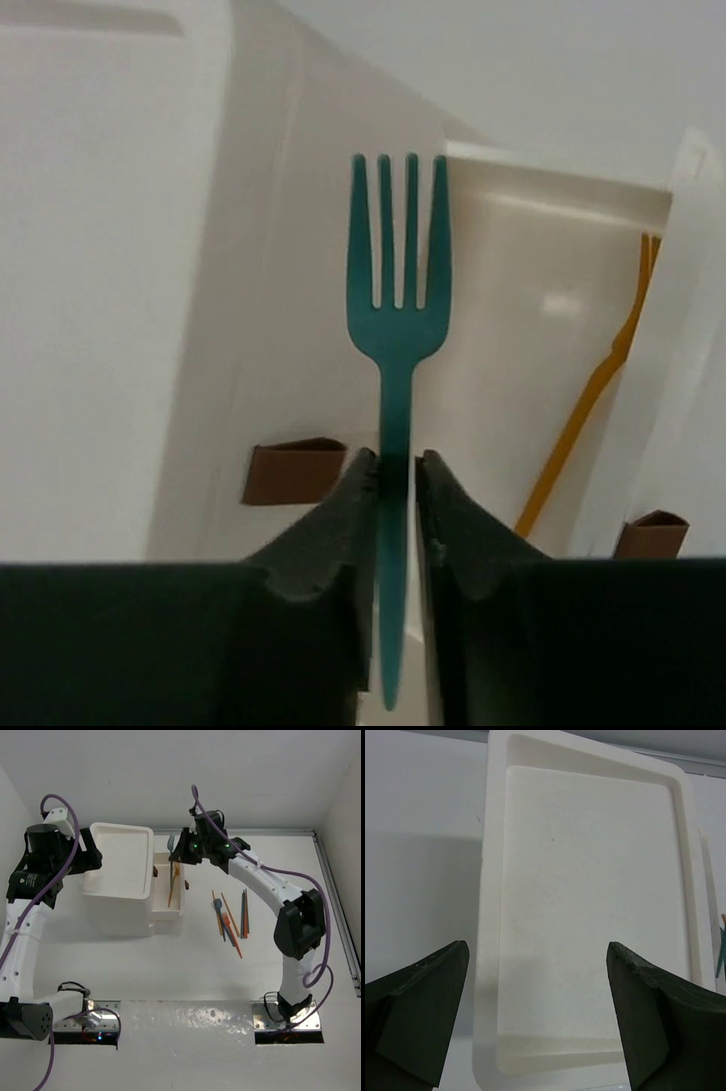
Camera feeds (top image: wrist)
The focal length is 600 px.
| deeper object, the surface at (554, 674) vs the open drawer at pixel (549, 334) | the open drawer at pixel (549, 334) |
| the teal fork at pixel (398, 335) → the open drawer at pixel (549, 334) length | 185 millimeters |
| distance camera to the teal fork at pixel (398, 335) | 133 millimeters |
